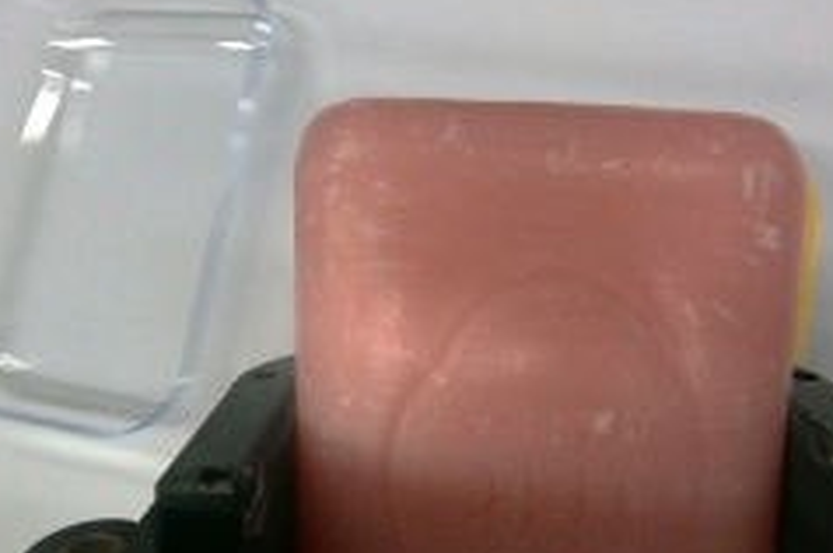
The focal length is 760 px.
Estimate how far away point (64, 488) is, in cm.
22.9
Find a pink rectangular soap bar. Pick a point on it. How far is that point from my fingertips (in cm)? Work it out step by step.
Where the fingertips would meet: at (506, 421), depth ≈ 11.2 cm
Pink rectangular soap bar: at (547, 246), depth ≈ 6.5 cm
Forward = object depth − fingertip depth = 6.5 − 11.2 = -4.7 cm
Right of the fingertips ≈ 0.0 cm
Down from the fingertips ≈ -1.8 cm
Distance = √(forward² + right² + down²) = √((-4.7)² + 0.0² + (-1.8)²) = 5.0 cm
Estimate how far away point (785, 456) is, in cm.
7.5
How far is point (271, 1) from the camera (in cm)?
23.5
